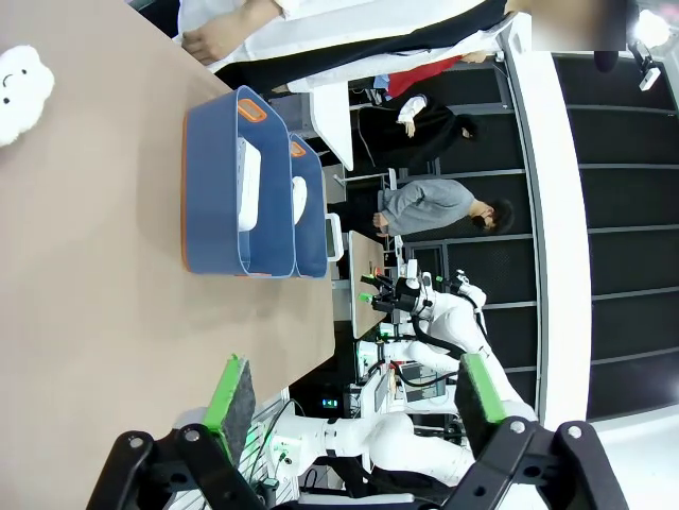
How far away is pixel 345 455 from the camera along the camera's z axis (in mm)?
966

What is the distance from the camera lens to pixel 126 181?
397mm

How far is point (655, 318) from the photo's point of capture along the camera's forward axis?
330.2 centimetres

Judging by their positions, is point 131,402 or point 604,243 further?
point 604,243

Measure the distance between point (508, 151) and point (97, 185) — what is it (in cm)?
442.7

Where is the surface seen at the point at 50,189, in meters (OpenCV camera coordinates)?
(-0.275, -0.068, 0.289)

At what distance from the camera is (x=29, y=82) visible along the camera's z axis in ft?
0.701

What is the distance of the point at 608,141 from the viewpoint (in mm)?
3491

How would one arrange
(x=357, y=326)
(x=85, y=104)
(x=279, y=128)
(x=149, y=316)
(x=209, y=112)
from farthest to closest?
(x=357, y=326) → (x=279, y=128) → (x=209, y=112) → (x=149, y=316) → (x=85, y=104)

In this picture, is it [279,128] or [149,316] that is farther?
[279,128]

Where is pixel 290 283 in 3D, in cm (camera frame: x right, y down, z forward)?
(-11.2, 5.1, 87.4)

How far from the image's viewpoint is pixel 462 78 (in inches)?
165.73

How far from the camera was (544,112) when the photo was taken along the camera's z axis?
3.758 m

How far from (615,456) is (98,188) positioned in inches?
184.30

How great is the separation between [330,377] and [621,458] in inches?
136.23

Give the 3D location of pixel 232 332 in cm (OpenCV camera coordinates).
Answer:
(-17.6, 11.8, 61.3)

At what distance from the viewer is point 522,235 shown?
3.956 meters

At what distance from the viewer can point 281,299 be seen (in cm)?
82.3

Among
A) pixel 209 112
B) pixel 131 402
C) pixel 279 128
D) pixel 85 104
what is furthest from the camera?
pixel 279 128

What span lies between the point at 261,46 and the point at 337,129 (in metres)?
0.960

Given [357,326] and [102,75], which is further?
[357,326]

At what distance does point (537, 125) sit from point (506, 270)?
5.565 ft

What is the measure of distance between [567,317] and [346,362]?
2910 mm
